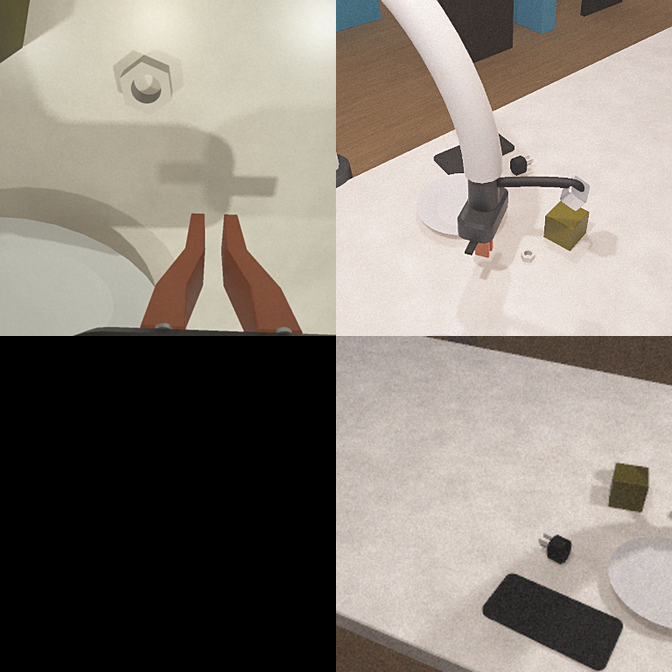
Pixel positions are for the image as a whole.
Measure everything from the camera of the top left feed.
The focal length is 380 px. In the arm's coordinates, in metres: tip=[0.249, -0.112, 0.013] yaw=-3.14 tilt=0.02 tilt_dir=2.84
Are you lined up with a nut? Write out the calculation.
Nut: at (140, 97)
Spot straight below the gripper: (210, 200)
Error right in the picture ≈ -0.033 m
Error up in the picture ≈ 0.057 m
Picture right, in the arm's axes = (cos(yaw), sin(yaw)) = (cos(-3.14), sin(-3.14)) = (-1.000, -0.002)
Picture up, in the arm's axes = (-sin(yaw), cos(yaw)) = (0.002, -1.000)
Move = error right · picture right + error up · picture up = -0.033 · (-1.000, -0.002) + 0.057 · (0.002, -1.000) = (0.033, -0.057) m
Target = tip + move = (0.249, -0.112) + (0.033, -0.057) = (0.282, -0.169) m
Length of the move = √(0.033² + (-0.057)²) = 0.066 m
Lined up (within 0.02 m)? 0.066 ≥ 0.02, so no
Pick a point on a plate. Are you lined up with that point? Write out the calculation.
Plate: at (45, 280)
Spot straight below the gripper: (210, 200)
Error right in the picture ≈ -0.093 m
Error up in the picture ≈ -0.057 m
Picture right, in the arm's axes = (cos(yaw), sin(yaw)) = (cos(-3.14), sin(-3.14)) = (-1.000, -0.002)
Picture up, in the arm's axes = (-sin(yaw), cos(yaw)) = (0.002, -1.000)
Move = error right · picture right + error up · picture up = -0.093 · (-1.000, -0.002) + (-0.057) · (0.002, -1.000) = (0.093, 0.057) m
Target = tip + move = (0.249, -0.112) + (0.093, 0.057) = (0.342, -0.055) m
Length of the move = √(0.093² + 0.057²) = 0.109 m
Lined up (within 0.02 m)? 0.109 ≥ 0.02, so no
